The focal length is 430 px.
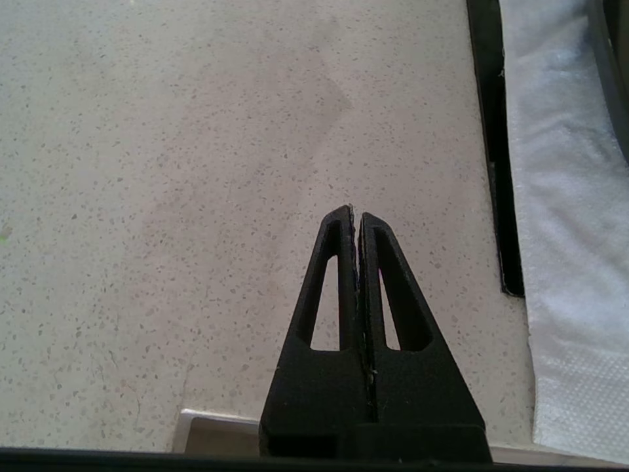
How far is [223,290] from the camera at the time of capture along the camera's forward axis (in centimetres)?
29.5

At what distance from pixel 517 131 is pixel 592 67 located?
0.11m

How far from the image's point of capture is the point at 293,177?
1.130ft

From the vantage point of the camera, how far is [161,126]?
36.3 cm

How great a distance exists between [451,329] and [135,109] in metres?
0.32

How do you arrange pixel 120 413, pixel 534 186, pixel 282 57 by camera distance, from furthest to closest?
pixel 282 57, pixel 534 186, pixel 120 413

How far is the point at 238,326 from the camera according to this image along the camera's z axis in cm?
28.4

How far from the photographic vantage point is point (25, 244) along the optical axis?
305mm

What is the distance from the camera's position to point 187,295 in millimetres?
292

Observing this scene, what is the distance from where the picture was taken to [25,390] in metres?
0.26

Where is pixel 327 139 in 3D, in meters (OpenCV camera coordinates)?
(0.011, -0.083, 0.367)

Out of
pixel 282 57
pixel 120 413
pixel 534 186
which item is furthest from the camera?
pixel 282 57

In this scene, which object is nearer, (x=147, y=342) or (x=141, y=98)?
(x=147, y=342)

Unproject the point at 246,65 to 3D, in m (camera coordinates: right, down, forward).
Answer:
(-0.066, -0.164, 0.408)

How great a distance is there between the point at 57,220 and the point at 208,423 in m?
0.19

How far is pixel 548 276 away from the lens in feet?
1.00

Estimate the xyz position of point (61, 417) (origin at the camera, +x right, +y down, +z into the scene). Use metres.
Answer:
(-0.153, 0.110, 0.252)

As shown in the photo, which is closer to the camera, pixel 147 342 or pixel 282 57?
pixel 147 342

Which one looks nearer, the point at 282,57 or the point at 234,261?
the point at 234,261

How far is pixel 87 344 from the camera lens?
273mm

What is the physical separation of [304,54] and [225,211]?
0.20 meters

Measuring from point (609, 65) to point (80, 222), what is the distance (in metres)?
0.42

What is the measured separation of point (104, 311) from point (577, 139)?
397mm
